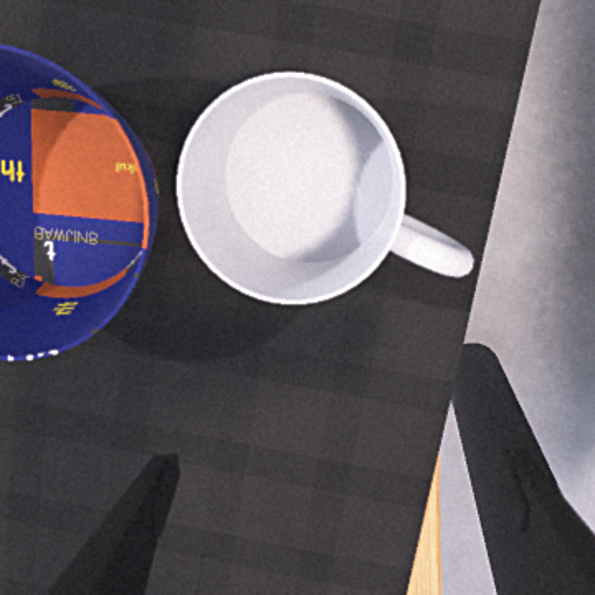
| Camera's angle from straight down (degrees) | 15 |
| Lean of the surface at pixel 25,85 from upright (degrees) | 16 |
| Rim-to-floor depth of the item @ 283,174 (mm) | 55 |
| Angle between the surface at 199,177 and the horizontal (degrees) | 87 |
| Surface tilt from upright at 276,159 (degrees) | 90 |
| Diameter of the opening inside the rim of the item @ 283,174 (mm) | 72 |
